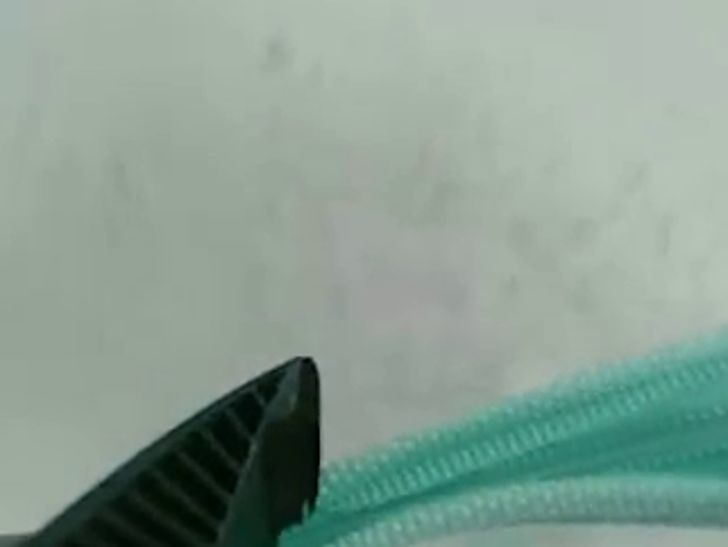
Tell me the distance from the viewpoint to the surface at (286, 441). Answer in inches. 4.9
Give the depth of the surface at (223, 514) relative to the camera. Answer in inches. 4.2
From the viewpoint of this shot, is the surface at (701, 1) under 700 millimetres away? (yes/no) yes
